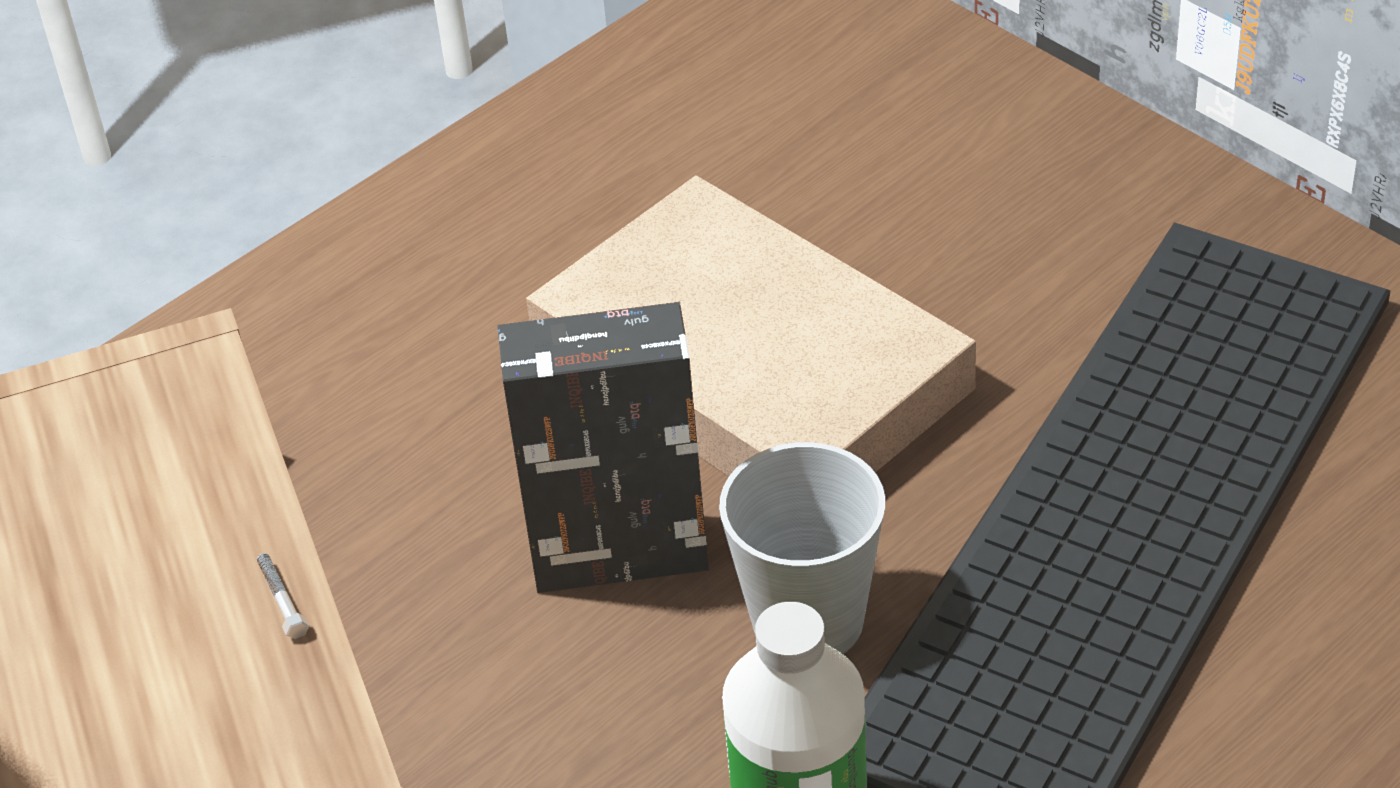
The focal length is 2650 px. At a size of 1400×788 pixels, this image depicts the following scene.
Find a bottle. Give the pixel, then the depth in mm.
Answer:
(794, 708), 1167 mm

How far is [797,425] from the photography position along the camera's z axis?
1406 mm

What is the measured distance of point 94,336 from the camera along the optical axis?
2.513 m

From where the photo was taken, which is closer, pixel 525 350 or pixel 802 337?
pixel 525 350

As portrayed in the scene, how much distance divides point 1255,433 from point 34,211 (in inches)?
62.00

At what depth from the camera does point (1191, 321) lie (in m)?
1.473

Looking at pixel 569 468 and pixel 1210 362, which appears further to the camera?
pixel 1210 362

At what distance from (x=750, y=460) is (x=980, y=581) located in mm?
137

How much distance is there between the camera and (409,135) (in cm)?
269.3

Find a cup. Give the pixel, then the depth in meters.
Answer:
[805, 524], 1.355 meters

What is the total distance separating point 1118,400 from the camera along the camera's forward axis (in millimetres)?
1434

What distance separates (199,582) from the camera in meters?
0.975

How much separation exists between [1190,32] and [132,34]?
1.568m

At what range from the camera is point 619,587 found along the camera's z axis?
1385 mm

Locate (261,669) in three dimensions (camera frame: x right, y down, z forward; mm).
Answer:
(-156, 98, 944)

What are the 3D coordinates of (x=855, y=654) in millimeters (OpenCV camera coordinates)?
(79, 132, 1345)

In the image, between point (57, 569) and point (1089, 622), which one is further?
point (1089, 622)

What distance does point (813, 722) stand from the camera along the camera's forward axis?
1.170 meters

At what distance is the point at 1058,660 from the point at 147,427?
497 millimetres
